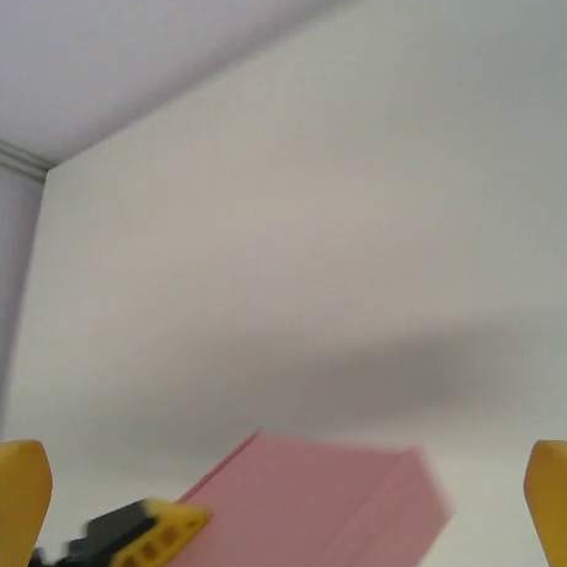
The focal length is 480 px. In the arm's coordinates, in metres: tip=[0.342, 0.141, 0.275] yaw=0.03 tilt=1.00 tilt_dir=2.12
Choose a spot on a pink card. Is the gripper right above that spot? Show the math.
Pink card: pixel (298, 506)
Where the gripper would land: (552, 458)
Gap right in the image: about -0.091 m
Gap up in the image: about -0.021 m
Image right, in the arm's axes = (cos(yaw), sin(yaw)) = (cos(0.03), sin(0.03)) = (1.000, 0.030)
Image up, in the arm's axes = (-sin(yaw), cos(yaw)) = (-0.030, 1.000)
Move = gap right * image right + gap up * image up = -0.091 * (1.000, 0.030) + (-0.021) * (-0.030, 1.000) = (-0.090, -0.024) m
New position = tip + move = (0.342, 0.141) + (-0.090, -0.024) = (0.252, 0.117) m
Length of the move = sqrt((-0.090)^2 + (-0.024)^2) = 0.093 m
Lined up (within 0.02 m)? 0.093 >= 0.02, so no
